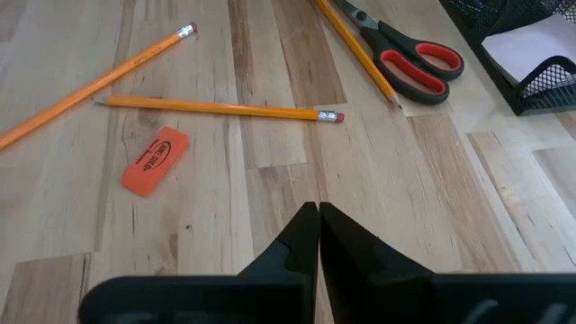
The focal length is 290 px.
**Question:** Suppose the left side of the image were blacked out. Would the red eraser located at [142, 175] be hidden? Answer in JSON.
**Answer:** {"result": "yes"}

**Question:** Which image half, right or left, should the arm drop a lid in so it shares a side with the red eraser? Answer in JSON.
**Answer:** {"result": "left"}

